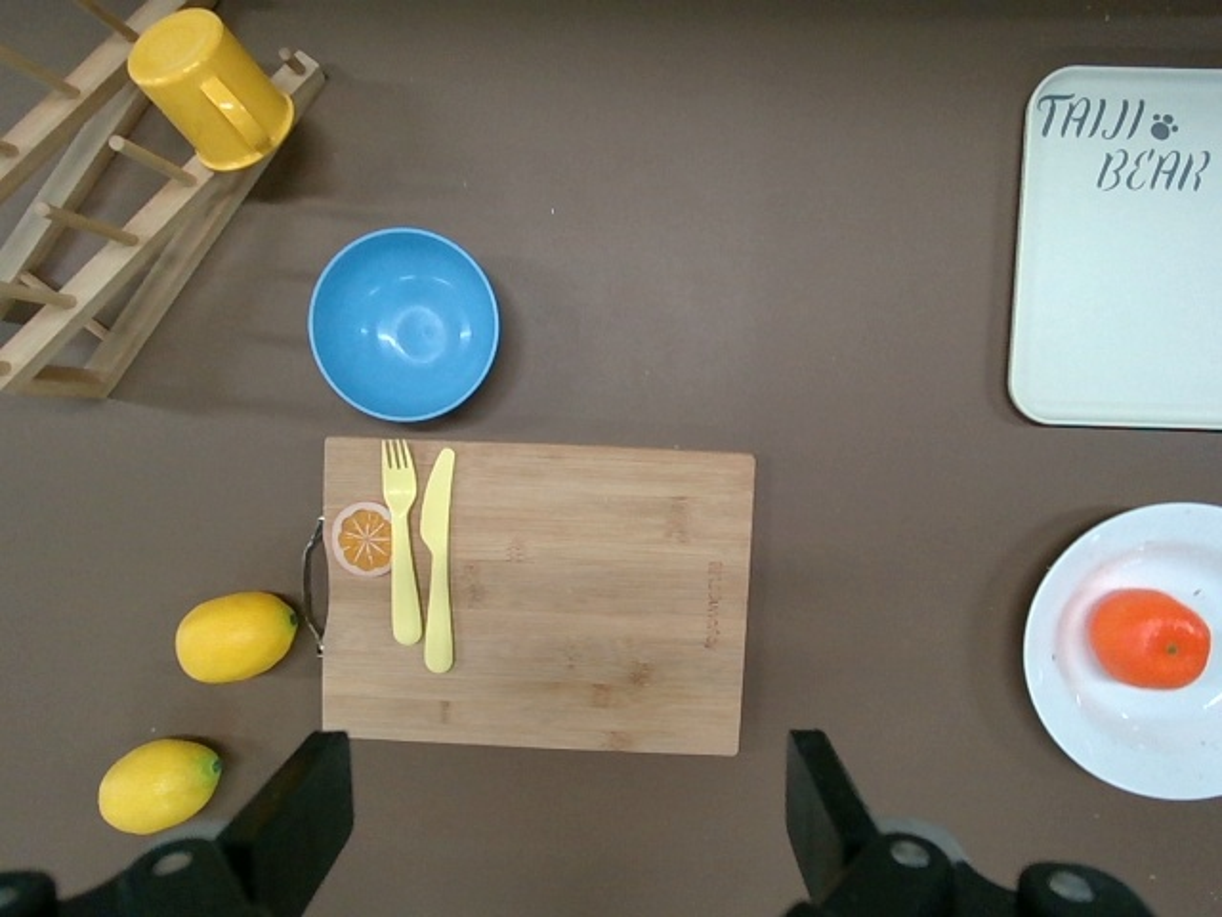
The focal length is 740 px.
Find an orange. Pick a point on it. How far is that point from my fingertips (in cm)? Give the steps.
Where the fingertips would meet: at (571, 746), depth ≈ 16.4 cm
Orange: at (363, 524), depth ≈ 56.5 cm
Ahead = object depth - fingertip depth = 56.5 - 16.4 = 40.1 cm
Right of the fingertips ≈ -18.4 cm
Down from the fingertips ≈ -1.8 cm
Total distance = √(ahead² + right² + down²) = √(40.1² + (-18.4)² + (-1.8)²) = 44.2 cm
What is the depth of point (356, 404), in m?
0.522
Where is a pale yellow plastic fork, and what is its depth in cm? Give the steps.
Location: (396, 457)
Edges: (397, 439), (410, 645)
Size in the image = √((410 - 397)² + (645 - 439)²) = 206 px
Actual size ≈ 15.9 cm
Depth = focal length · actual size / size in the image = 740 · 15.9 / 206 = 57.1 cm
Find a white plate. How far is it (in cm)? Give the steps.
Location: (1142, 740)
Edges: (1122, 514), (1122, 788)
Size in the image = 788 - 514 = 274 px
Actual size ≈ 21.8 cm
Depth = focal length · actual size / size in the image = 740 · 21.8 / 274 = 58.9 cm
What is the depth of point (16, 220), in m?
0.566
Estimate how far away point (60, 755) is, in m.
0.593
